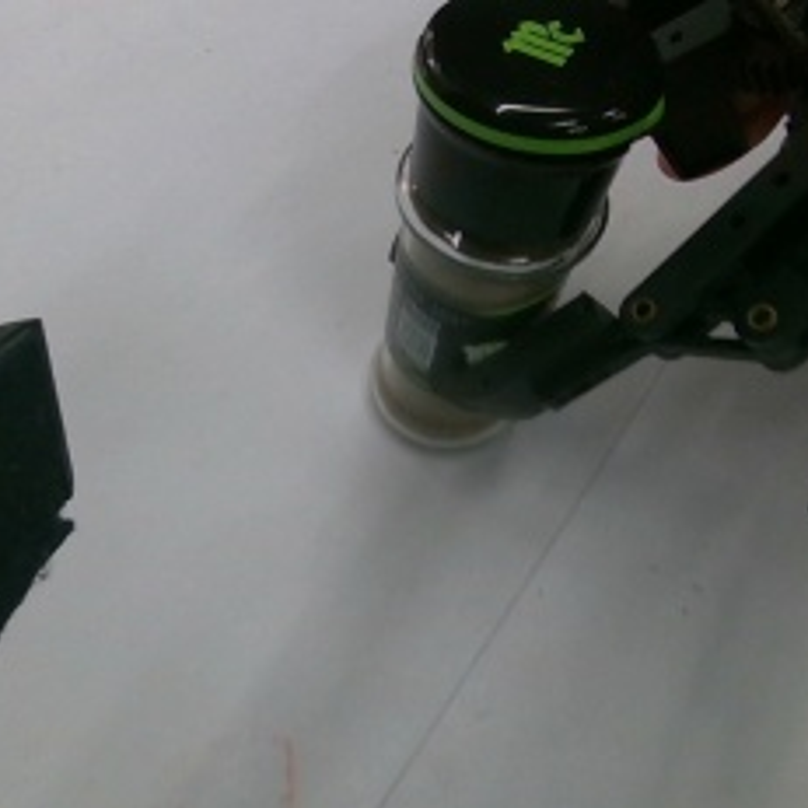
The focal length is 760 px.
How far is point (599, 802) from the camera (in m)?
0.165
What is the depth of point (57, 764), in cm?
15.9
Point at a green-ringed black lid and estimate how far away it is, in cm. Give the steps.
Position in the image: (536, 68)
Edges: (417, 78), (659, 78)
Span in the image = 659 - 417 = 242 px
True span ≈ 4.0 cm
Depth = focal length · true span / span in the image = 760 · 4.0 / 242 = 12.6 cm
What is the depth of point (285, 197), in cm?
24.8
